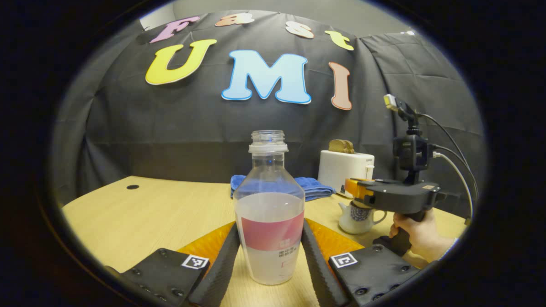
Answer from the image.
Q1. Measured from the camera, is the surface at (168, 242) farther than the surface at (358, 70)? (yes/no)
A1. no

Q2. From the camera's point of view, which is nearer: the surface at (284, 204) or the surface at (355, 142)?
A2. Going with the surface at (284, 204).

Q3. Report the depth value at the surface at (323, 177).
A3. Maybe 58.6 cm.

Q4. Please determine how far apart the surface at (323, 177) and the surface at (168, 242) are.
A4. ~58.8 cm

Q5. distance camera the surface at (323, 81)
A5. Its depth is about 61.2 cm.

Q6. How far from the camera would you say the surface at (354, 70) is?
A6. Estimated at 65.2 cm.

